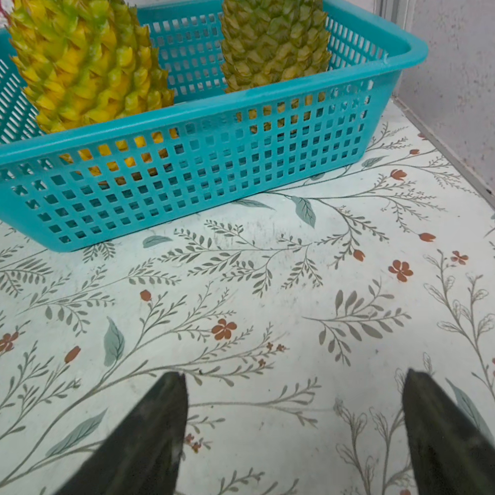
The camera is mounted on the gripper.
Measure how far the pineapple near column 274, row 17 is from the gripper's fingertips. Report lengths in cm. Answer in JSON. Answer: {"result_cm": 27.8}
What depth does the camera see the basket near column 94, row 183 at? Report lengths in cm. Answer in JSON. Answer: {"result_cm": 22.3}
Determine the left-right offset of the basket near column 94, row 183 from the fingertips. Report lengths in cm. Answer in JSON. Positive means left. Answer: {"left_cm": 13.5}
